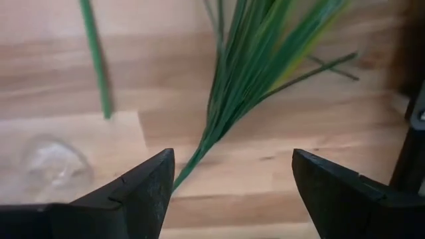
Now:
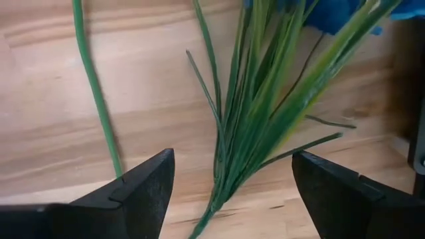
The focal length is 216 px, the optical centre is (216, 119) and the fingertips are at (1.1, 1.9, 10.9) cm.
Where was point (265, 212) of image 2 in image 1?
[253, 163]
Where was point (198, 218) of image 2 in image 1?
[185, 162]
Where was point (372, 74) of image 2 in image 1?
[385, 19]
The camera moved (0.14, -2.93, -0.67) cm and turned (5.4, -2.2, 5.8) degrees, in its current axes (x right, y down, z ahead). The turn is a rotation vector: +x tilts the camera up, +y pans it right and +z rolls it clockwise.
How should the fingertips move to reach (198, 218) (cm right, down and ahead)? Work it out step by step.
Match in image 1: (185, 162)
Lens distortion: small
Corrected for the turn = (185, 162) rotated by (-5.4, 2.2, -5.8) degrees = (198, 186)
Disparity in y = 186 - 218 = -32 px
Pixels from centre = 186 - 119 = 67 px
Depth = (focal length × move down - pixels from centre × move ahead) / disparity = (216 × (-2.93) - 67 × (-0.67)) / (-32) = (-632.88 - (-44.89)) / (-32) = -587.99 / (-32) = 18.4 cm
Right of the camera = (x - centre x) × depth / focal length = (198 - 216) × 18.4 / 216 = -1.5 cm
Down from the camera = (y - centre y) × depth / focal length = (218 - 119) × 18.4 / 216 = 8.4 cm
Offset = (right, down, depth) - fingertips = (-1.5, 8.4, 18.4) - (1.1, 1.9, 10.9) = (-2.6, 6.5, 7.5) cm
Between the fingers? no
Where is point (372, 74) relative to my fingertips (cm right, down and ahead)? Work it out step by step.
Match in image 1: (385, 19)
Lens distortion: small
Corrected for the turn = (385, 19) rotated by (-5.4, 2.2, -5.8) degrees = (381, 24)
Disparity in y = 24 - 74 = -50 px
Pixels from centre = 24 - 119 = -95 px
Depth = (focal length × move down - pixels from centre × move ahead) / disparity = (216 × (-2.93) - (-95) × (-0.67)) / (-50) = (-632.88 - 63.65) / (-50) = -696.53 / (-50) = 13.9 cm
Right of the camera ≈ 10.2 cm
Down from the camera ≈ -3.0 cm
Offset = (right, down, depth) - fingertips = (10.2, -3.0, 13.9) - (1.1, 1.9, 10.9) = (9.1, -4.9, 3.0) cm
Between the fingers? no
